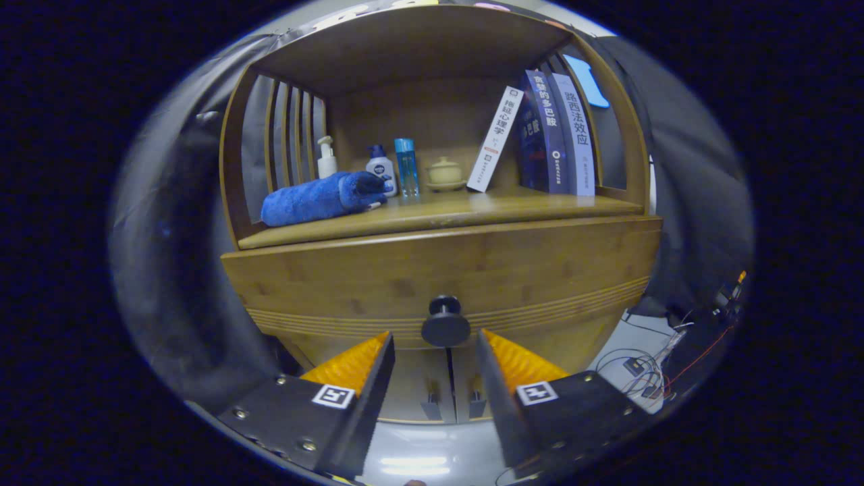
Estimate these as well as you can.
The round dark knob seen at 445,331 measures 3.2 cm across.
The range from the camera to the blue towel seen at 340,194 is 24.1 cm.
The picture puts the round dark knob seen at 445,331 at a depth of 16.0 cm.
